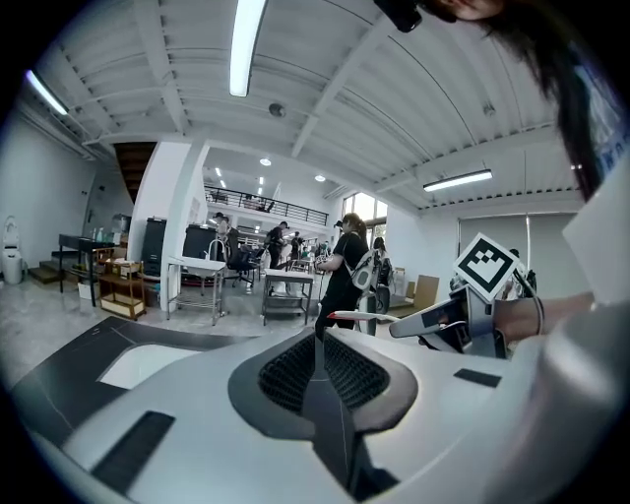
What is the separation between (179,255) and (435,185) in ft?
13.445

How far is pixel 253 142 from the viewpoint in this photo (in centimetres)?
194.5

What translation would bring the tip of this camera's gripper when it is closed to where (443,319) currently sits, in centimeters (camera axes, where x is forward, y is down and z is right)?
(4.7, 3.6, 16.4)

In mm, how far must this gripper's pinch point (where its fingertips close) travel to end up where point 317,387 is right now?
331

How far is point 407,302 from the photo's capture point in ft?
11.783

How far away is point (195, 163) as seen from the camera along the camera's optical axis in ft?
5.323

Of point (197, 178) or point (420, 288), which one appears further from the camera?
point (420, 288)

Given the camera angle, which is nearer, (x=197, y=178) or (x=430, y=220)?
(x=197, y=178)

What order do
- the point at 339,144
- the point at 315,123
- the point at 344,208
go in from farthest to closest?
1. the point at 344,208
2. the point at 339,144
3. the point at 315,123

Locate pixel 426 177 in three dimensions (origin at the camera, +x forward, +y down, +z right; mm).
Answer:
(2264, -1450, 2073)

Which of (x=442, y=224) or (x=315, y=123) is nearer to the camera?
(x=315, y=123)

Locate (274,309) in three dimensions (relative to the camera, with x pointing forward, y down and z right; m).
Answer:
(2.236, 0.885, -0.684)

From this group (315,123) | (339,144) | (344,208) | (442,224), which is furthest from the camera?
(344,208)

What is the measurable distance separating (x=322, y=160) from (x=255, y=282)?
9.402ft

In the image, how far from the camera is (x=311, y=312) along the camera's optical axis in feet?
8.665

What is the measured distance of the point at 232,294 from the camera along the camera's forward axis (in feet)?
7.234

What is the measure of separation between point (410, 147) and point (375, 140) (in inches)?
21.49

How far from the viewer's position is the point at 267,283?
2088 mm

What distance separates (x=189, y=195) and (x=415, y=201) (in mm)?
4764

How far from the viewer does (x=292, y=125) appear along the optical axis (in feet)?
5.686

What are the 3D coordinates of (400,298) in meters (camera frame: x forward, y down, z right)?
(3.818, 1.272, 2.351)

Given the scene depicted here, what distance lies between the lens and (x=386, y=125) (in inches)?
57.71

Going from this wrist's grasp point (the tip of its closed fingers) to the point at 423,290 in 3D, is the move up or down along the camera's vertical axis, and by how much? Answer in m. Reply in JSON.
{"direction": "down", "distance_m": 0.933}

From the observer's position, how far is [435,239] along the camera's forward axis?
3294 millimetres

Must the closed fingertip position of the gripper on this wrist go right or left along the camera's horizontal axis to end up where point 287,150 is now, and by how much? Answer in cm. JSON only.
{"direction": "left", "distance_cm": 50.0}

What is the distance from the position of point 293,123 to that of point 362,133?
98.2 centimetres

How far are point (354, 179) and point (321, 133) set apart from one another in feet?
3.852
